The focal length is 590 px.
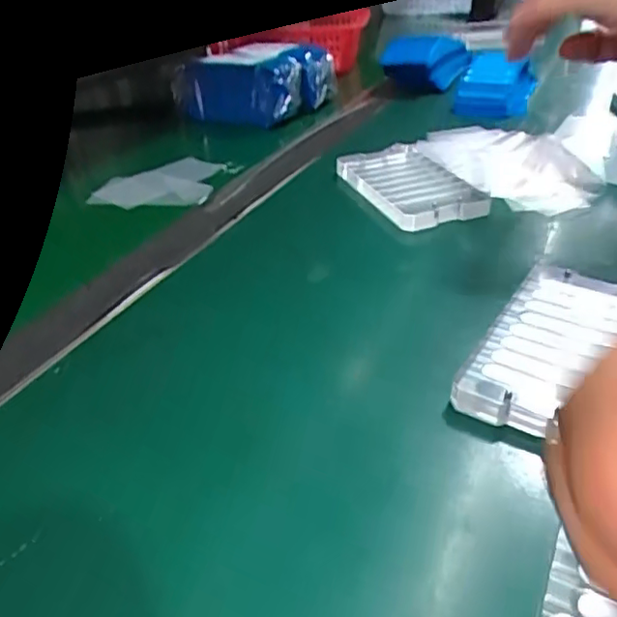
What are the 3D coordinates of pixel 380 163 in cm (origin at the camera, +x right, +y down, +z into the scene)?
(5.7, -11.5, 46.8)

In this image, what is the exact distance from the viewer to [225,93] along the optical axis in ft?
2.05

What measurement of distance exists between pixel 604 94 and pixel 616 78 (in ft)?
0.10

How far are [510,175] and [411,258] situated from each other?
0.14 m

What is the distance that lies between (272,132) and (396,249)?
27.6cm

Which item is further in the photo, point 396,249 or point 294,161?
point 294,161

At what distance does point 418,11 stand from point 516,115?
615 millimetres

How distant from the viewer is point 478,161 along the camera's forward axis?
0.48 meters

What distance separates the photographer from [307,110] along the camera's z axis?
25.36 inches

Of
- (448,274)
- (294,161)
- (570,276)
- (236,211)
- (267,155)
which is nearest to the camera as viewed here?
(570,276)

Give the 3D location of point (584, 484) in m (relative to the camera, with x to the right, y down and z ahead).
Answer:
(0.058, 0.037, 0.122)

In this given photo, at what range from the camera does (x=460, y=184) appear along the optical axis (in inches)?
16.83

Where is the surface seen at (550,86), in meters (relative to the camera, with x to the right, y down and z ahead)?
(0.249, -0.228, 0.604)

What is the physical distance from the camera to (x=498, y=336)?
0.28 meters

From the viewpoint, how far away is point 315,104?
64.6cm

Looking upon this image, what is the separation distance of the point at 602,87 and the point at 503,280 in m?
0.40

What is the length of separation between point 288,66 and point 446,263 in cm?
34.1

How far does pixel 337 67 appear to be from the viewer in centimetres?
80.7

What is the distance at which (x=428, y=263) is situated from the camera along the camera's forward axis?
362 mm

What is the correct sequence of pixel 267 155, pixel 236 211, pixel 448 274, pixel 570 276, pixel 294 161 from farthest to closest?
pixel 267 155, pixel 294 161, pixel 236 211, pixel 448 274, pixel 570 276

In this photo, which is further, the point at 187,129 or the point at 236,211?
the point at 187,129

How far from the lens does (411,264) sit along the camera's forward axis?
361 millimetres

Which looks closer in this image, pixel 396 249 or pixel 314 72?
pixel 396 249
